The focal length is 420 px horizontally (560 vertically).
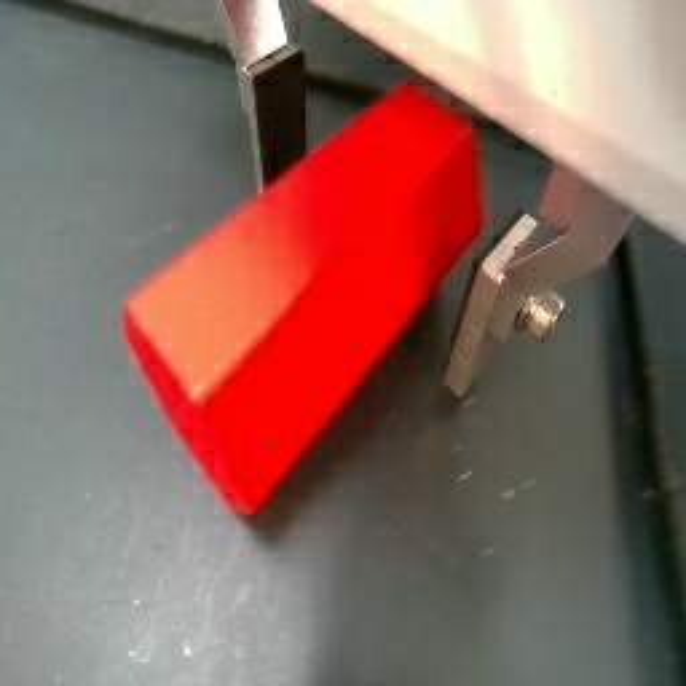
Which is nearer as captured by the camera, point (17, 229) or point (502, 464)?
point (502, 464)

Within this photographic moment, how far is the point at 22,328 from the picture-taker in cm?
13.7

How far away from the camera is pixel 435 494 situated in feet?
0.40

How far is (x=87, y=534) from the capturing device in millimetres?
110

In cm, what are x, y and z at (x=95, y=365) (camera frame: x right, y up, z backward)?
(-7.6, -0.5, -13.2)

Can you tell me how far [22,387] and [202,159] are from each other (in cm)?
9.5

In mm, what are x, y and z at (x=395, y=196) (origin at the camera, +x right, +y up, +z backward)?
(16, 29, -108)

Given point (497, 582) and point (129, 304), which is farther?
point (497, 582)

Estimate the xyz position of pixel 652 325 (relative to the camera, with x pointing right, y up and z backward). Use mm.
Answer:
(106, 5, -138)

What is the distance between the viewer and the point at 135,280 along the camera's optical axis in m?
0.15

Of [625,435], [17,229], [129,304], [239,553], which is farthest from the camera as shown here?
[17,229]

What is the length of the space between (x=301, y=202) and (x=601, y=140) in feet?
0.21

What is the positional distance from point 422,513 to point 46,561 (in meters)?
0.10

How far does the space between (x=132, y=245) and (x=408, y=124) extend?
4.11 inches

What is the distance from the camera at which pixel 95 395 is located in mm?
128

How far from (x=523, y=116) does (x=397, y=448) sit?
7.9cm

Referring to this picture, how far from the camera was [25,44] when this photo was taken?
0.688 ft

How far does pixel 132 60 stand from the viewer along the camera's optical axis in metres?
0.21

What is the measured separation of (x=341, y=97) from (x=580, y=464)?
159mm

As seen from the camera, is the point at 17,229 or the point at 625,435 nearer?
the point at 625,435

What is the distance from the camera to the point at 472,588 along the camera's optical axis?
11.0cm

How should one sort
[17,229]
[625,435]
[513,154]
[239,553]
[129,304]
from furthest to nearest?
[513,154] > [17,229] > [625,435] > [239,553] > [129,304]

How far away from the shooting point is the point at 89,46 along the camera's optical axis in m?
0.21
